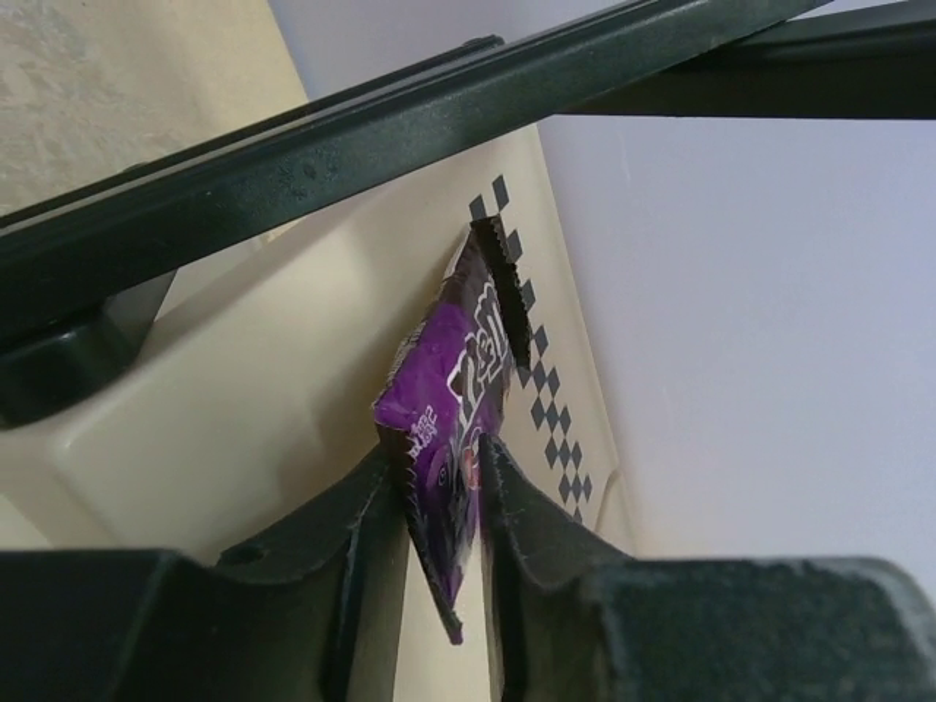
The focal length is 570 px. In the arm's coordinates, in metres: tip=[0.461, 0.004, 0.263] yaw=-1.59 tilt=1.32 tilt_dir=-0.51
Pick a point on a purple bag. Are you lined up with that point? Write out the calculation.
Purple bag: pixel (440, 401)
Going straight down, the gripper lands at: (445, 449)
Offset right in the image ≈ -0.023 m
Offset up in the image ≈ 0.010 m
Image right, in the arm's axes = (cos(yaw), sin(yaw)) = (cos(-1.59), sin(-1.59)) = (-0.019, -1.000)
Image up, in the arm's axes = (-sin(yaw), cos(yaw)) = (1.000, -0.019)
Move = offset right × image right + offset up × image up = -0.023 × (-0.019, -1.000) + 0.010 × (1.000, -0.019) = (0.010, 0.023) m
Goal = tip + move = (0.461, 0.004) + (0.010, 0.023) = (0.471, 0.027) m
Length of the move = √(0.010² + 0.023²) = 0.025 m
Lined up (within 0.02 m)? 0.025 ≥ 0.02, so no
